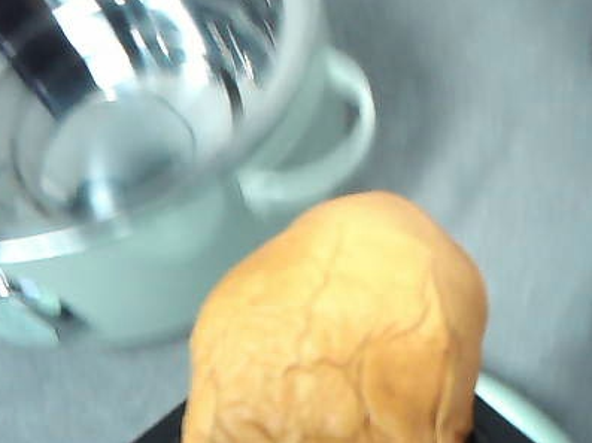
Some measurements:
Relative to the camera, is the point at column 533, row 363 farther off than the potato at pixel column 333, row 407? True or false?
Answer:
True
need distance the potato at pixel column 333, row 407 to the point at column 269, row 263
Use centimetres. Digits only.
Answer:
2.6
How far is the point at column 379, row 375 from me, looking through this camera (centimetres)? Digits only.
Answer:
9.2
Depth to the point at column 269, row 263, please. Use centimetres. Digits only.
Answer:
10.4
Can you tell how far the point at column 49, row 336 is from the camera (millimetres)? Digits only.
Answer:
313
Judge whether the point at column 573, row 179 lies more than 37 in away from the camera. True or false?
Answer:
False
